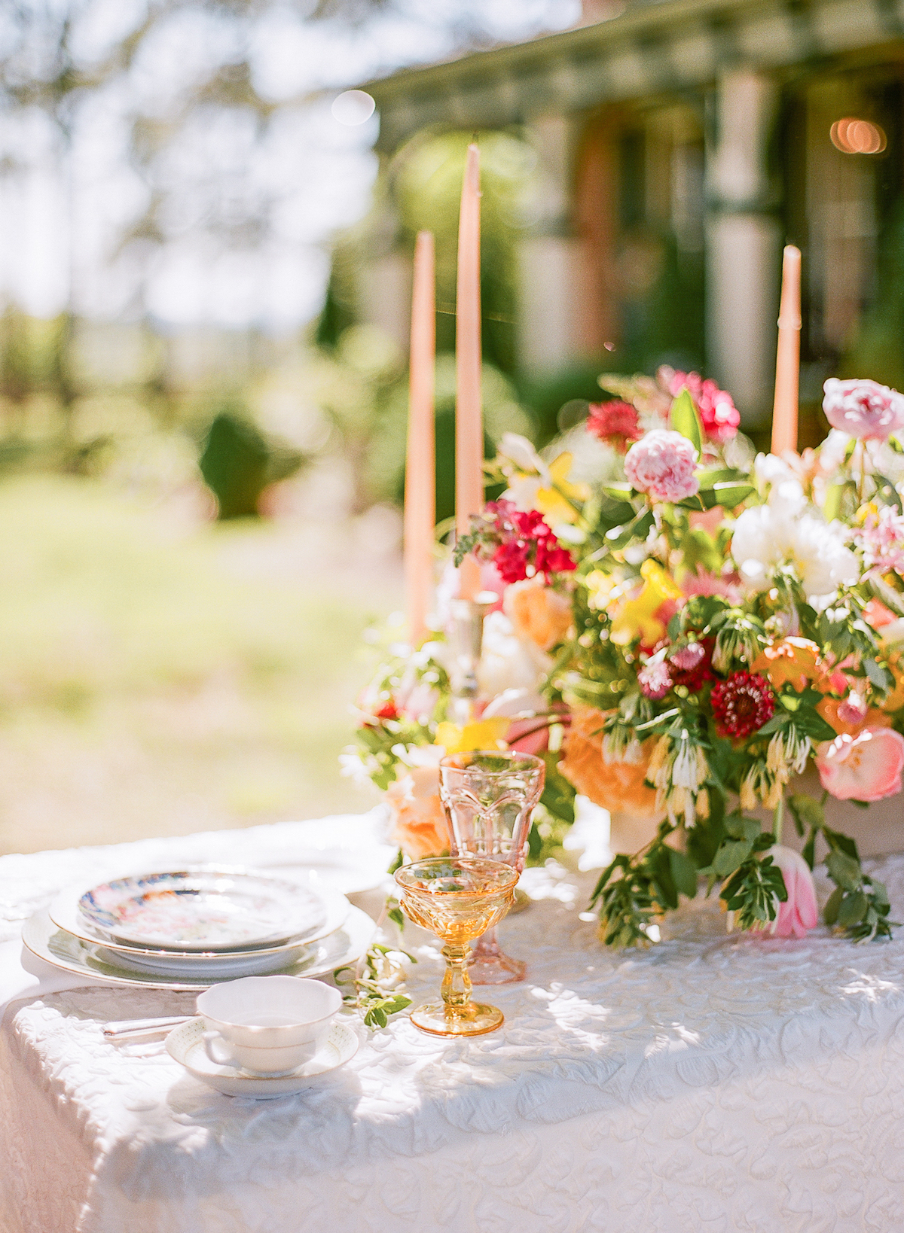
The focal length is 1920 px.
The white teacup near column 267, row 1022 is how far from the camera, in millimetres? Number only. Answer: 1340
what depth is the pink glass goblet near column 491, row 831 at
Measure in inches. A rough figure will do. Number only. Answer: 58
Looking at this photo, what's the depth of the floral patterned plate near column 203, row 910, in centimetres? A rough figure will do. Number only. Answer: 157
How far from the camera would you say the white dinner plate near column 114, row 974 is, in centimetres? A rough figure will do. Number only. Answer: 146
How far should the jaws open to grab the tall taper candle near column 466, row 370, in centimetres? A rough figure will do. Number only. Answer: 2
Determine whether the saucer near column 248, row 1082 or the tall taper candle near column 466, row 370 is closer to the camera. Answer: saucer
